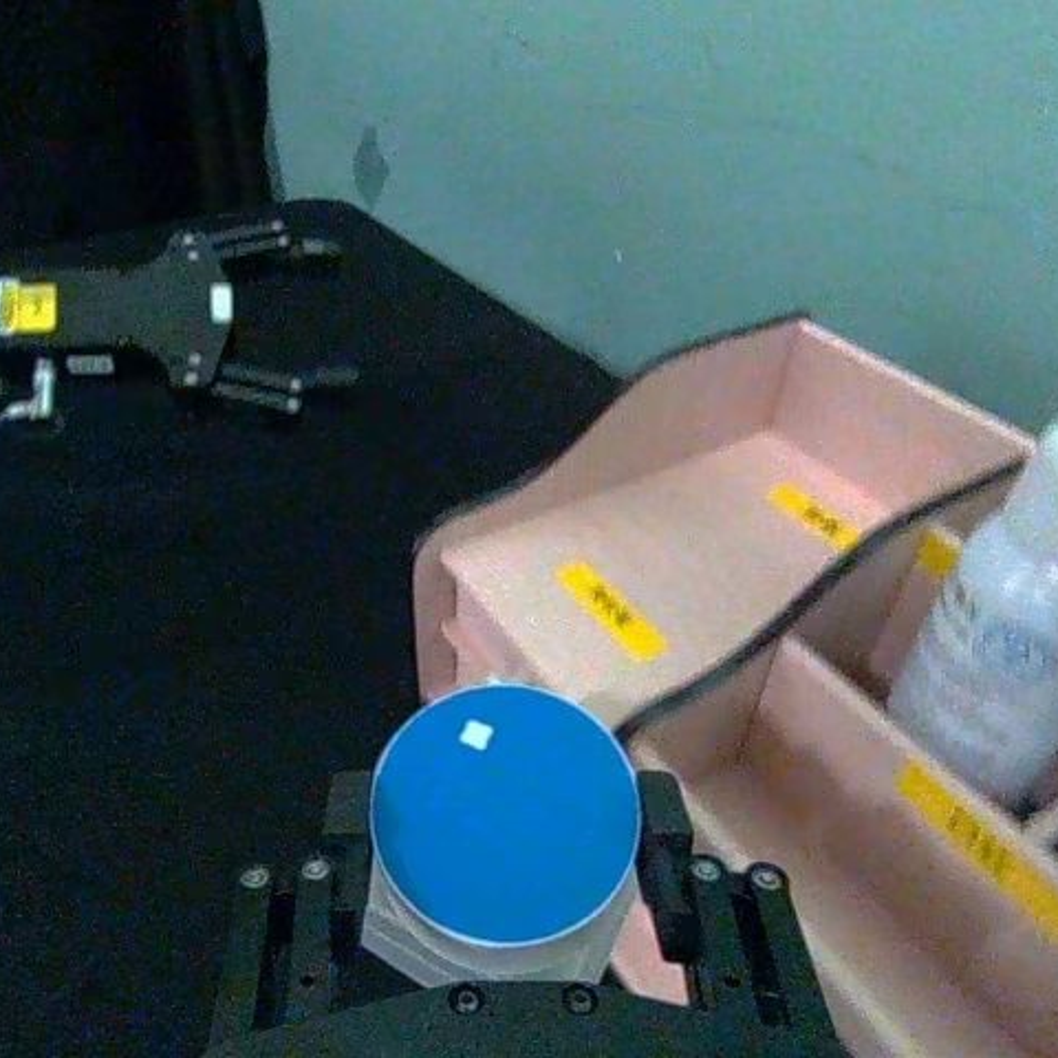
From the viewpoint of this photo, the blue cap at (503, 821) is 151 mm away.
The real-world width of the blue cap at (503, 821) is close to 46 mm.
